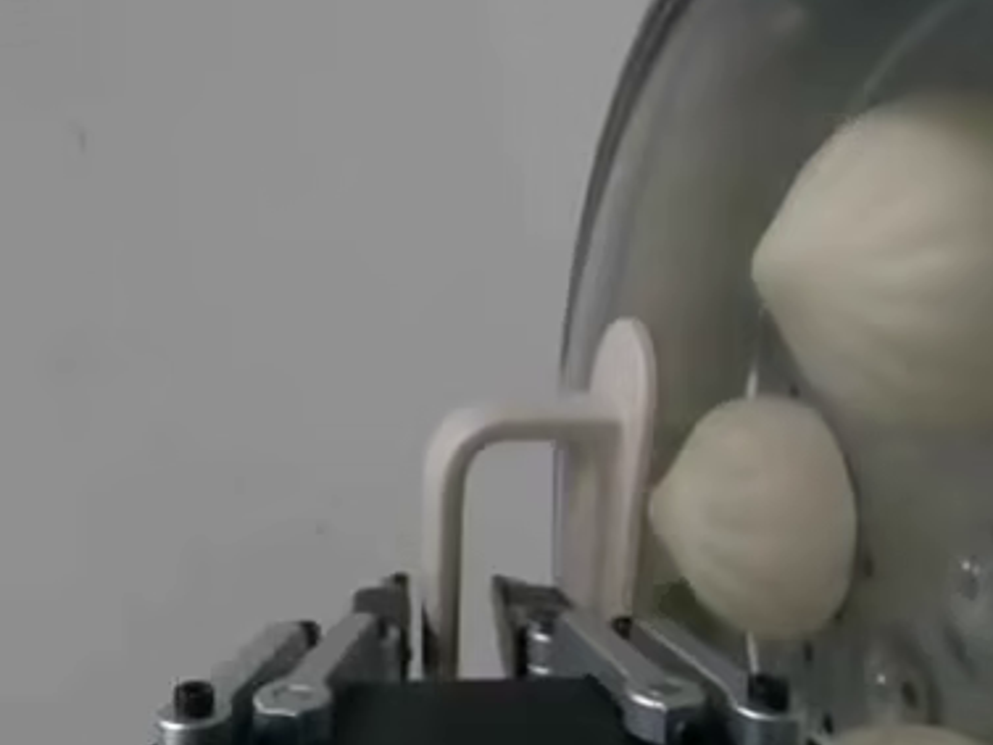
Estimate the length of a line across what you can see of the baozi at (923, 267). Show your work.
Physical span: about 7.5 cm
Edge pixels: (923, 96), (923, 425)
Apparent span = 425 - 96 = 329 px
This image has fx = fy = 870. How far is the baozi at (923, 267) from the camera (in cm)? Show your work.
Distance = focal length * physical span / apparent span = 870 * 7.5 / 329 = 19.8 cm
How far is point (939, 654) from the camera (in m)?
0.225
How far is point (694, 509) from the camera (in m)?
0.283
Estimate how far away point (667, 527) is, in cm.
29.2
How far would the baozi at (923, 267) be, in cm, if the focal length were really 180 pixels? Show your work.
Distance = focal length * physical span / apparent span = 180 * 7.5 / 329 = 4.1 cm
